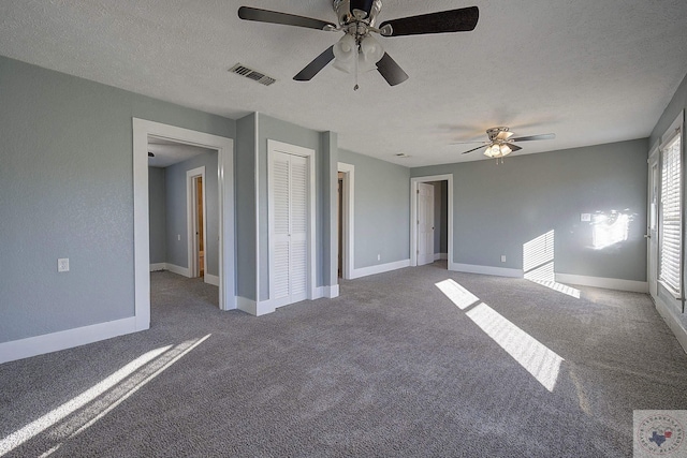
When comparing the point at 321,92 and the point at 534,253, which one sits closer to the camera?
the point at 321,92

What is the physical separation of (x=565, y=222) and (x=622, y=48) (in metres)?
4.08

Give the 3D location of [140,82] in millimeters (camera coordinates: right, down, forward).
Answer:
(-1939, -1402, 2918)

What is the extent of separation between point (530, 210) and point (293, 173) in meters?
4.74

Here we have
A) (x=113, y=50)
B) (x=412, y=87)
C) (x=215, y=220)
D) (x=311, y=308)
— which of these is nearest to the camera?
(x=113, y=50)

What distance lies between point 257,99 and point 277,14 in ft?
6.21

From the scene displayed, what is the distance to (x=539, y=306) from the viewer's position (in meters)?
4.15

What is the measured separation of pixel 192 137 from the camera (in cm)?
367

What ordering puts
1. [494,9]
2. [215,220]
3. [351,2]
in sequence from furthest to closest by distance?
1. [215,220]
2. [494,9]
3. [351,2]

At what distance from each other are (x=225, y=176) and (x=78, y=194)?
4.95 feet

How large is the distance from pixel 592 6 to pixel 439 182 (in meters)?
7.26

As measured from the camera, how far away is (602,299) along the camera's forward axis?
14.7ft

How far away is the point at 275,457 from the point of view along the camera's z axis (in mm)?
1528

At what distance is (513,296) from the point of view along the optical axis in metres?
4.66

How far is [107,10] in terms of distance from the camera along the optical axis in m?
1.93

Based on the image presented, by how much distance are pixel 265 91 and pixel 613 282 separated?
620 centimetres

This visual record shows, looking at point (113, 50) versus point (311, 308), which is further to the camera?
point (311, 308)

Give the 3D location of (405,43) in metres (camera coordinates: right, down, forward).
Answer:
(0.46, -1.38, 2.28)

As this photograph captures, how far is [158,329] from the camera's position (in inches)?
128

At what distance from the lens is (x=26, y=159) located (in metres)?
2.61

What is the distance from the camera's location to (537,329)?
128 inches

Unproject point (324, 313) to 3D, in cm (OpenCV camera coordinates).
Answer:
(-24, 107, 385)

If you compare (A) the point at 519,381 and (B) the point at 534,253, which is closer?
(A) the point at 519,381
